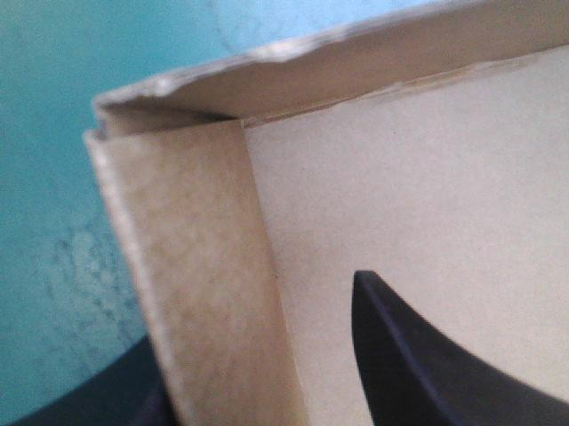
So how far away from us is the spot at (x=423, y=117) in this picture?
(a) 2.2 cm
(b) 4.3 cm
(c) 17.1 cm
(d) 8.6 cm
(c) 17.1 cm
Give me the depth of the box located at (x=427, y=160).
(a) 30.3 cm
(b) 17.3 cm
(b) 17.3 cm
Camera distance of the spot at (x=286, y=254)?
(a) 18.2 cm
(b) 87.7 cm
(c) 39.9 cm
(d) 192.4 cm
(a) 18.2 cm
